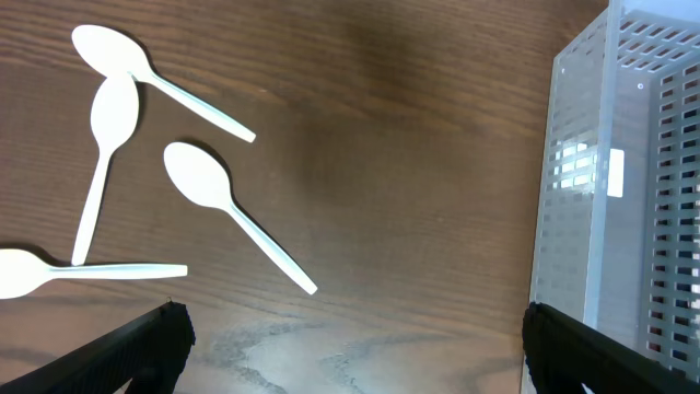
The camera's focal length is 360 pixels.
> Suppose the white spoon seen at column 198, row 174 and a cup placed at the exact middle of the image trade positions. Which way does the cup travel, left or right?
left
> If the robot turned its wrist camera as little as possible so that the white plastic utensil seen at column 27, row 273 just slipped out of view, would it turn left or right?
right
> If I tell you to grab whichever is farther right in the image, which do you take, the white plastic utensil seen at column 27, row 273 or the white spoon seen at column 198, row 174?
the white spoon
